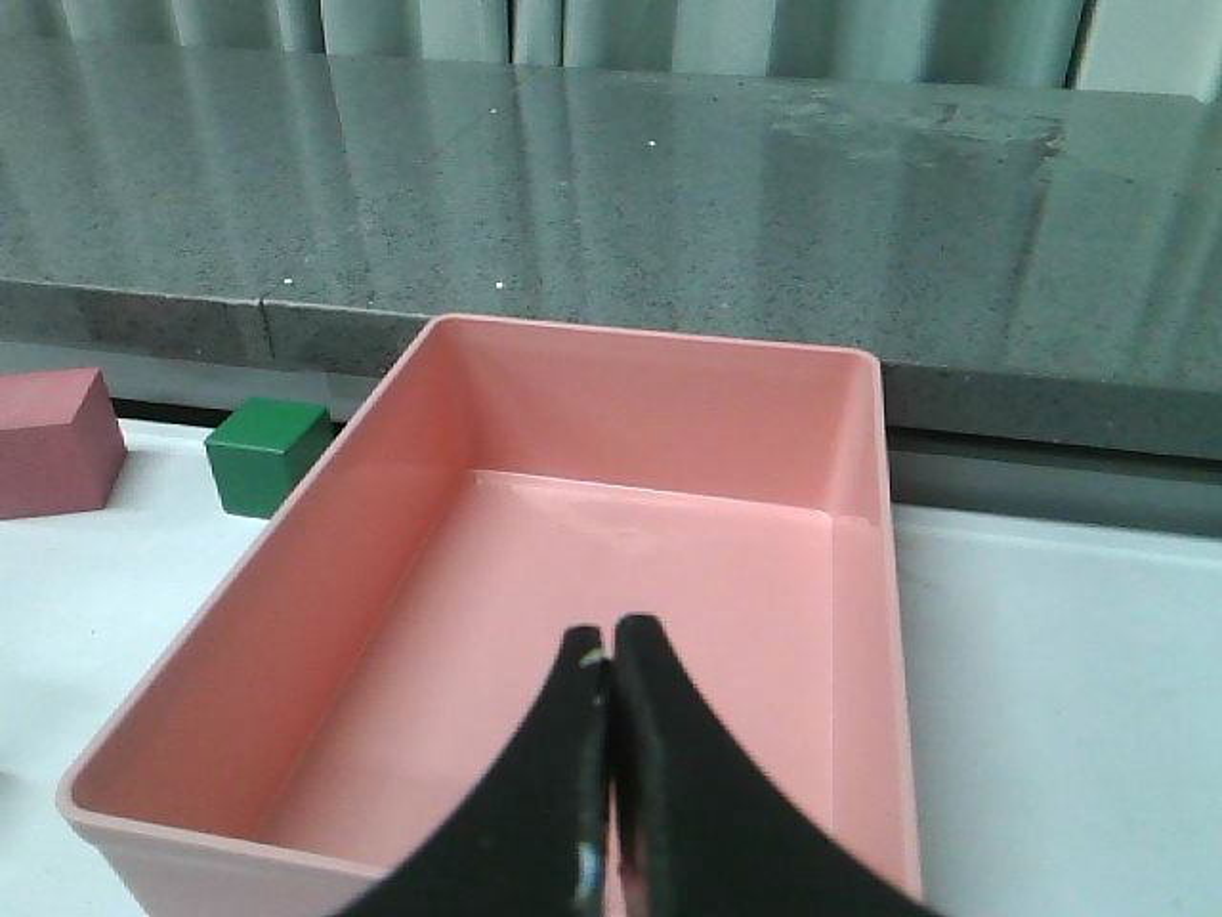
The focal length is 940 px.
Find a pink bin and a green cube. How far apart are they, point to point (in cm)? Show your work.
Pink bin: pixel (537, 478), depth ≈ 55.7 cm
Green cube: pixel (270, 440), depth ≈ 51.0 cm
Difference in the image plane ≈ 14.3 cm
Depth difference = 55.7 − 51.0 = 4.7 cm
Total distance = √(difference in the image plane² + depth difference²) = √(14.3² + 4.7²) = 15.1 cm
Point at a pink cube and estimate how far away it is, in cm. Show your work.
Position in the image: (62, 440)
Opposite edges: (63, 371), (63, 512)
Size in the image = 512 − 371 = 141 px
True size ≈ 7.9 cm
Depth = focal length × true size ÷ size in the image = 940 × 7.9 ÷ 141 = 52.7 cm
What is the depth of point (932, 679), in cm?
43.9
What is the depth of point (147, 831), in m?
0.261
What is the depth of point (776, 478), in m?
0.532
